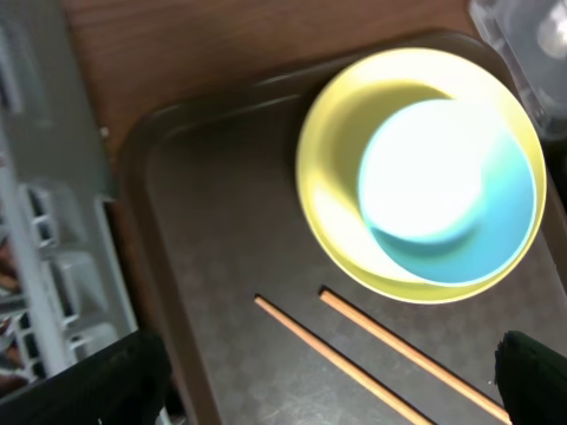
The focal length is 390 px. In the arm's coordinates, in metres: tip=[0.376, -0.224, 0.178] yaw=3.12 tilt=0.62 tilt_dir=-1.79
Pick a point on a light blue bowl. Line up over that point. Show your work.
Light blue bowl: at (456, 257)
Where the gripper would land: (293, 298)
Error right in the image ~ 0.114 m
Error up in the image ~ 0.029 m
Image right, in the arm's axes = (cos(yaw), sin(yaw)) = (cos(3.12), sin(3.12)) = (-1.000, 0.022)
Image up, in the arm's axes = (-sin(yaw), cos(yaw)) = (-0.022, -1.000)
Move = error right * image right + error up * image up = 0.114 * (-1.000, 0.022) + 0.029 * (-0.022, -1.000) = (-0.115, -0.026) m
Target = tip + move = (0.376, -0.224) + (-0.115, -0.026) = (0.261, -0.250) m
Distance to move = sqrt((-0.115)**2 + (-0.026)**2) = 0.118 m
Lined up already (within 0.02 m)? 0.118 >= 0.02, so no
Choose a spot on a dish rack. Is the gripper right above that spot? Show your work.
Dish rack: at (52, 313)
Where the gripper would land: (293, 298)
Error right in the image ~ -0.107 m
Error up in the image ~ 0.000 m
Image right, in the arm's axes = (cos(yaw), sin(yaw)) = (cos(3.12), sin(3.12)) = (-1.000, 0.022)
Image up, in the arm's axes = (-sin(yaw), cos(yaw)) = (-0.022, -1.000)
Move = error right * image right + error up * image up = -0.107 * (-1.000, 0.022) + 0.000 * (-0.022, -1.000) = (0.107, -0.002) m
Target = tip + move = (0.376, -0.224) + (0.107, -0.002) = (0.483, -0.226) m
Distance to move = sqrt(0.107**2 + (-0.002)**2) = 0.107 m
Lined up (within 0.02 m)? 0.107 >= 0.02, so no
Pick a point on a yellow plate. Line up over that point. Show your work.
Yellow plate: at (402, 77)
Where the gripper would land: (293, 298)
Error right in the image ~ 0.077 m
Error up in the image ~ 0.167 m
Image right, in the arm's axes = (cos(yaw), sin(yaw)) = (cos(3.12), sin(3.12)) = (-1.000, 0.022)
Image up, in the arm's axes = (-sin(yaw), cos(yaw)) = (-0.022, -1.000)
Move = error right * image right + error up * image up = 0.077 * (-1.000, 0.022) + 0.167 * (-0.022, -1.000) = (-0.081, -0.165) m
Target = tip + move = (0.376, -0.224) + (-0.081, -0.165) = (0.295, -0.389) m
Distance to move = sqrt((-0.081)**2 + (-0.165)**2) = 0.184 m
Lined up already (within 0.02 m)? 0.184 >= 0.02, so no
